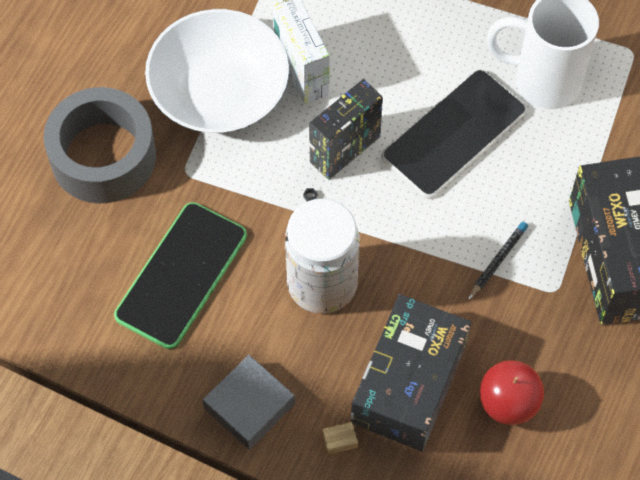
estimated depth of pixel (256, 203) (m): 1.65
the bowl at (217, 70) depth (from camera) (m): 1.71
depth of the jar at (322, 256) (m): 1.49
